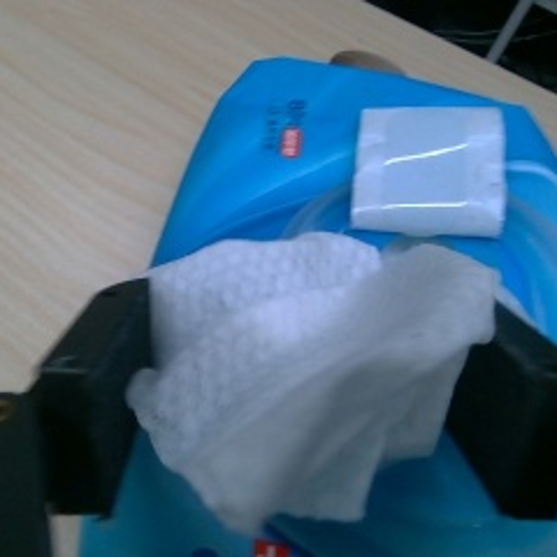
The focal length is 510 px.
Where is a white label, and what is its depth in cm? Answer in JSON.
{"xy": [428, 170], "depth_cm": 13.1}
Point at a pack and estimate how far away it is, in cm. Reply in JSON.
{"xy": [270, 163], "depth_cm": 14.6}
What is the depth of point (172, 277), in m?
0.10
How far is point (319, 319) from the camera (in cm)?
8.4
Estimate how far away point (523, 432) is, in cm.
6.9
